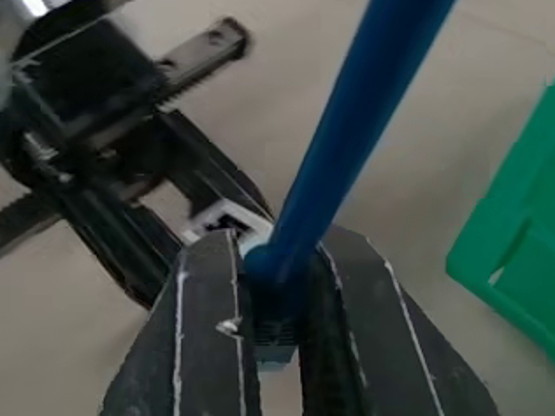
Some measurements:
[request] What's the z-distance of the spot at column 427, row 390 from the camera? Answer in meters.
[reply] 0.067 m
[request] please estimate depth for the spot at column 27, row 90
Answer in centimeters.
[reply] 19.6 cm
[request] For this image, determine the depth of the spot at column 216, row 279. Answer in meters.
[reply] 0.078 m
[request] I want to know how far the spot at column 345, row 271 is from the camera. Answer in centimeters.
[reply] 8.1 cm
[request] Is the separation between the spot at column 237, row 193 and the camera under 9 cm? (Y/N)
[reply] N
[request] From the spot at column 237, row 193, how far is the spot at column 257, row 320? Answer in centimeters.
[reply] 12.8 cm
